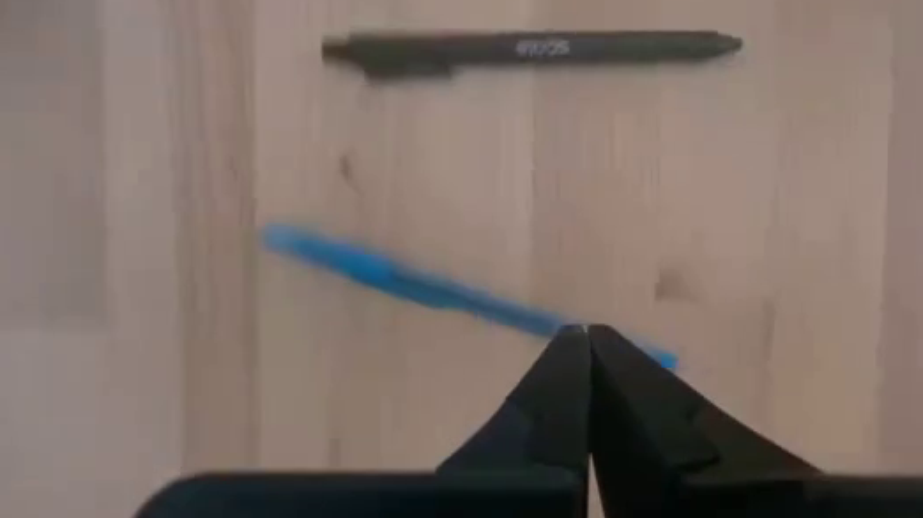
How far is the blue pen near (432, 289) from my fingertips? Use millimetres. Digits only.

96

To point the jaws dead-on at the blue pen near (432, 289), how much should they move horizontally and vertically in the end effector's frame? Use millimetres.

40 left, 23 down

